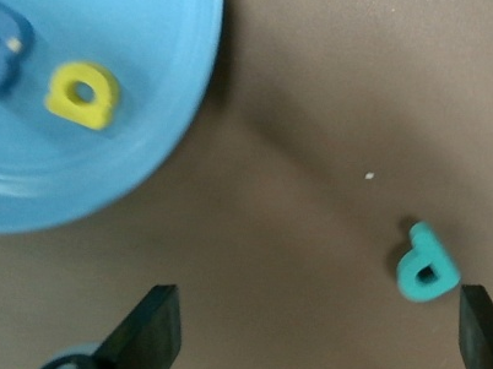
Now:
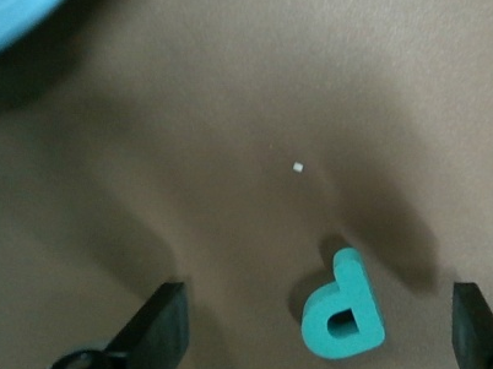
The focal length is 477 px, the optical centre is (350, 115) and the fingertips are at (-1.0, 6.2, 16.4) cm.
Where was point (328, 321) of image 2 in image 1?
[416, 276]
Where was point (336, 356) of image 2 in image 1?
[427, 298]
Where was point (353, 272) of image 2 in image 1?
[426, 239]
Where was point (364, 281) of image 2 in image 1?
[436, 243]
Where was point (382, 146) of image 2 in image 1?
[429, 145]
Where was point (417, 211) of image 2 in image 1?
[472, 184]
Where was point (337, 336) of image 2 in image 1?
[425, 285]
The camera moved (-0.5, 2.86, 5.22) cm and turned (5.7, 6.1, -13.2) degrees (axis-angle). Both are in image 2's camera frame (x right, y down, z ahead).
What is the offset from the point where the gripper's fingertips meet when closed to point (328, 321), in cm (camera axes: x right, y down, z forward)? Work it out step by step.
Same point in image 1: (416, 276)
Lens distortion: small, but the parallax is too slight for a reliable depth
Estimated depth ≈ 15.5 cm
Right of the camera = (x − centre x) × depth ÷ focal length = (328 − 350) × 15.5 ÷ 477 = -0.7 cm
Down from the camera = (y − centre y) × depth ÷ focal length = (321 − 115) × 15.5 ÷ 477 = 6.7 cm
Offset = (right, down, depth) − fingertips = (-0.7, 6.7, 15.5) − (-1.0, 6.2, 16.4) = (0.3, 0.5, -0.9) cm
Between the fingers? yes
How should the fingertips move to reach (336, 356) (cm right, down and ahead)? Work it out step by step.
Same point in image 1: (427, 298)
Lens distortion: small
Without the rotation = (427, 298) rotated by (-5.7, -6.1, 13.2) degrees = (327, 361)
Disparity in x = 327 − 336 = -9 px, too small to triangulate
Estimated depth ≈ 15.2 cm
Right of the camera = (x − centre x) × depth ÷ focal length = (336 − 350) × 15.2 ÷ 477 = -0.4 cm
Down from the camera = (y − centre y) × depth ÷ focal length = (356 − 115) × 15.2 ÷ 477 = 7.7 cm
Offset = (right, down, depth) − fingertips = (-0.4, 7.7, 15.2) − (-1.0, 6.2, 16.4) = (0.6, 1.5, -1.2) cm
Between the fingers? maybe
